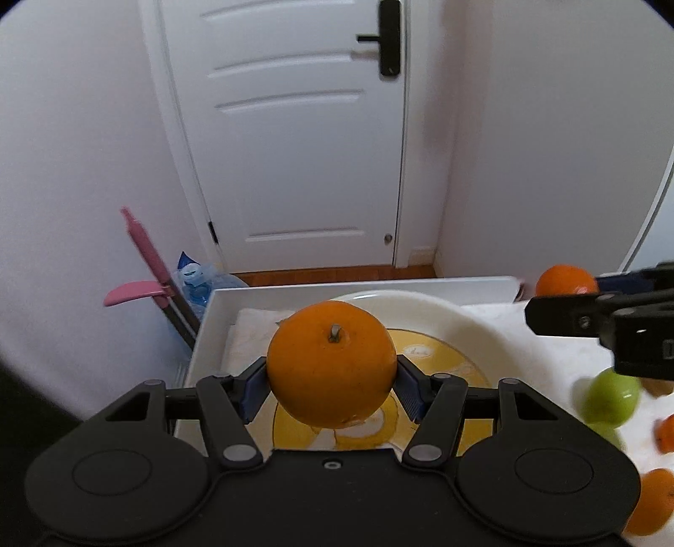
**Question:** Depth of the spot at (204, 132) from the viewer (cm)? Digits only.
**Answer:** 93.0

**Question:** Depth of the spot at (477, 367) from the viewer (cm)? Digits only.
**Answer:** 22.2

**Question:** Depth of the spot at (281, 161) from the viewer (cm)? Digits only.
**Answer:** 104.4

